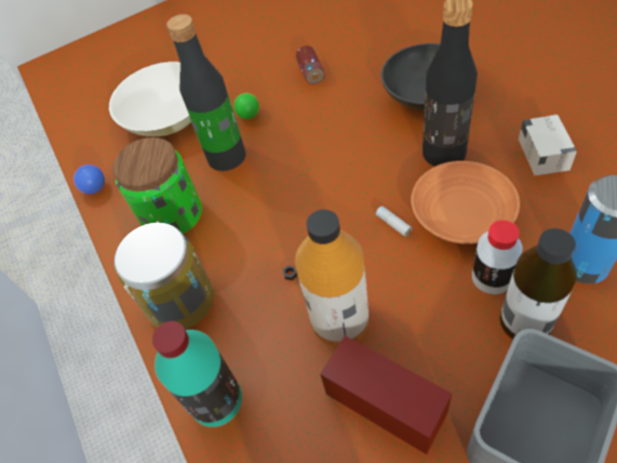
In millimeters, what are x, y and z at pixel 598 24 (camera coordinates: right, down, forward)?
(462, -331, 910)

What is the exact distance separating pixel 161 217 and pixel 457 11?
42.8cm

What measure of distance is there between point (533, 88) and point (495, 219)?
259mm

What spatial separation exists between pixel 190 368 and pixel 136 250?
17.0 cm

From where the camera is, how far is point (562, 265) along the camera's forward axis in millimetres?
516

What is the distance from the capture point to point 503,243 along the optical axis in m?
0.591

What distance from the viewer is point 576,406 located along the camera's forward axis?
0.574 m

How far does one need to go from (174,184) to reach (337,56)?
0.405 meters

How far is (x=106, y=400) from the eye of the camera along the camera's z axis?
134.2 cm

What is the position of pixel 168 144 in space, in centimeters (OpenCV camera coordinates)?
(-17.8, -11.0, 70.9)

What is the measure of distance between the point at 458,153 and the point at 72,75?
70.4 centimetres

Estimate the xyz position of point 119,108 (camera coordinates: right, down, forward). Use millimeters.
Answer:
(-302, -196, 892)

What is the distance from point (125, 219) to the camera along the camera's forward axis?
79.9 centimetres

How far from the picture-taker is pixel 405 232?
711 mm

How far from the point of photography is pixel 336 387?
57.2cm

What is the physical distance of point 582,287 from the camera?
651 millimetres

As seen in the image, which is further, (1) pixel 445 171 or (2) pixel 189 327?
(1) pixel 445 171

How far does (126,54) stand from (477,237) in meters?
0.719

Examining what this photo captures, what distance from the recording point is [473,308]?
65.2 centimetres
